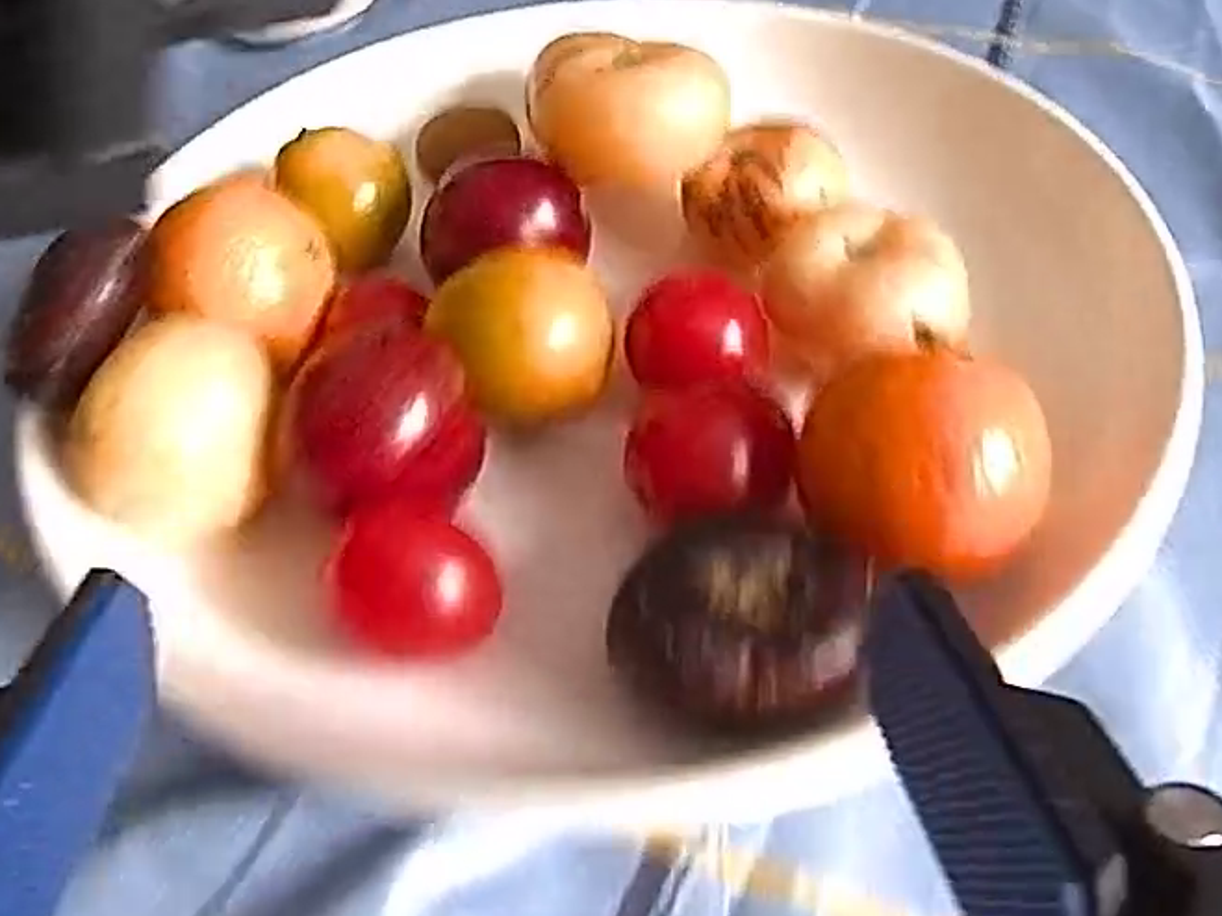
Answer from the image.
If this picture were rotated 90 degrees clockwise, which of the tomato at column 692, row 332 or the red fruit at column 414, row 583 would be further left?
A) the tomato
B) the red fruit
B
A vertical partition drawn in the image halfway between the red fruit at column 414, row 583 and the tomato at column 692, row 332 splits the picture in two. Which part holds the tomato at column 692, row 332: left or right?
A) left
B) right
B
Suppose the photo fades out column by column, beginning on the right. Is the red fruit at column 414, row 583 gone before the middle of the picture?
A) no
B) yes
A
